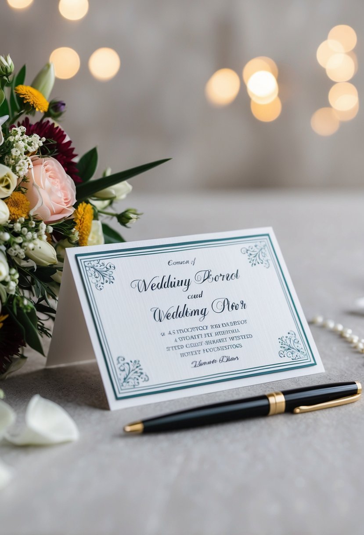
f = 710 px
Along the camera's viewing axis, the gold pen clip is four hundred nine millimetres out.
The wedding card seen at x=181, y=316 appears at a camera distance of four hundred twenty-six millimetres.
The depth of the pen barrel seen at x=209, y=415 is three hundred eighty-one millimetres.
